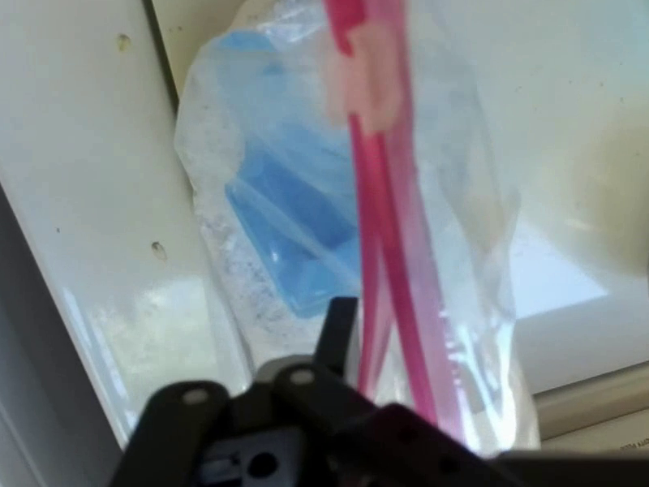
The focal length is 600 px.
Can you tell if point <483, 97> is more than 5 inches away from the camera?
Answer:
yep
Taking depth into account, what's the distance between point <526, 105> and the blue scoop at <302, 229>? Roughly is fine. Say it as you would aloud.
Answer:
six inches
How far into the scene is the blue scoop at <302, 229>, counting from the camera? Roughly is fine. Say it as you would aloud.
Answer:
ten inches
Is point <10, 282> more than 9 inches from where the picture was taken?
Answer:
yep
Depth of point <526, 105> from the viewer? Roughly is fine. Say it as you would aloud.
Answer:
thirteen inches
